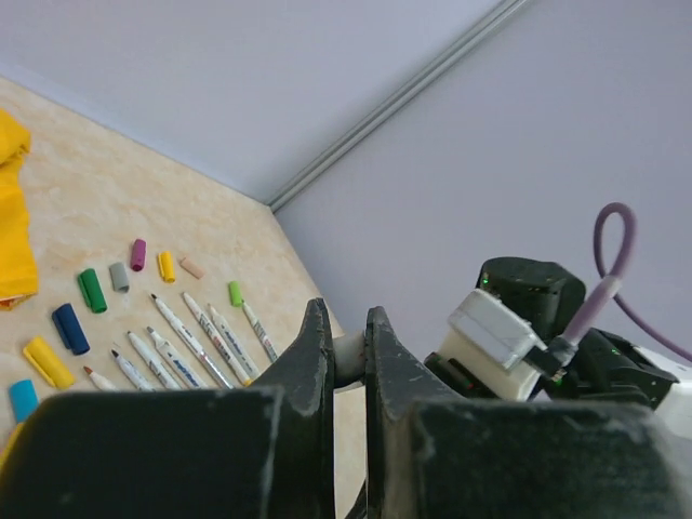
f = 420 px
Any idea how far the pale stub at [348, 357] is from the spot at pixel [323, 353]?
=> 0.6cm
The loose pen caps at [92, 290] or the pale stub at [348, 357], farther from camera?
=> the loose pen caps
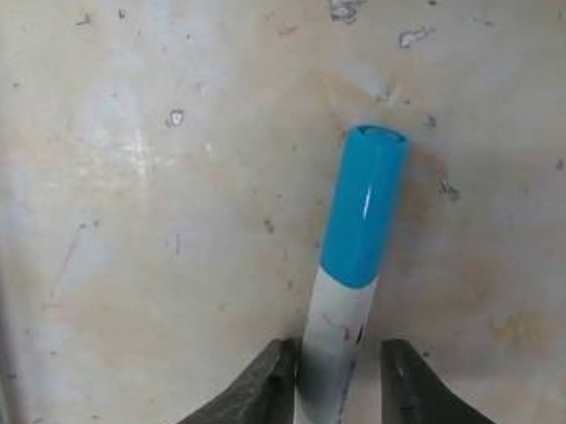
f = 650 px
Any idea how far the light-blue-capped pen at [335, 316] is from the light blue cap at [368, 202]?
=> 2.7cm
